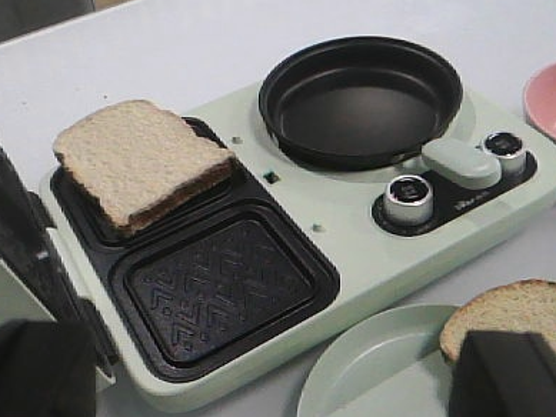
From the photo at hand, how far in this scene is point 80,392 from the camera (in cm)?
10.3

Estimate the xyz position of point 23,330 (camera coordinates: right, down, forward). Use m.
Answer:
(-0.038, 0.018, 0.106)

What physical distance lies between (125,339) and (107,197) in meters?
0.122

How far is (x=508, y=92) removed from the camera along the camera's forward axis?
2.236 ft

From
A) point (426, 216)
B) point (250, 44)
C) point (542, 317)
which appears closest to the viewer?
point (542, 317)

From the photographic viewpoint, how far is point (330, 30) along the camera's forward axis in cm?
79.8

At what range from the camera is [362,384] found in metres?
0.463

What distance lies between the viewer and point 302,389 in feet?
1.550

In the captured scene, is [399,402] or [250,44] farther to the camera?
[250,44]

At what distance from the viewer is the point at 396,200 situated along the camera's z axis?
1.562ft

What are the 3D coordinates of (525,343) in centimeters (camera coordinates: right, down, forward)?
(3.6, 2.0, 10.3)

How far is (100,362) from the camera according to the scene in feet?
1.339

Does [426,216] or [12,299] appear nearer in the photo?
[12,299]

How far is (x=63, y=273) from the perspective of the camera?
17.90 inches

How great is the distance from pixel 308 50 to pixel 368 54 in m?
0.054

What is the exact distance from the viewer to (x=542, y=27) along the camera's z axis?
752 mm

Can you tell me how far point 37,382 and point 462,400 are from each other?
0.062 meters

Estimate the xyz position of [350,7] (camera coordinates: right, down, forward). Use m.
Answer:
(0.086, -0.236, 0.829)

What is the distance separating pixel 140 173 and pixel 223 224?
0.079 metres

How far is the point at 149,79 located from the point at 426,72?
31.6cm

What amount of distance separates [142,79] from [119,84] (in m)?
0.025

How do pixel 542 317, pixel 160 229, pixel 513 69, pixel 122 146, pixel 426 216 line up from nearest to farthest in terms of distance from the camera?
1. pixel 542 317
2. pixel 426 216
3. pixel 160 229
4. pixel 122 146
5. pixel 513 69

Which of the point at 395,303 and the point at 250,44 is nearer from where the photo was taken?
the point at 395,303
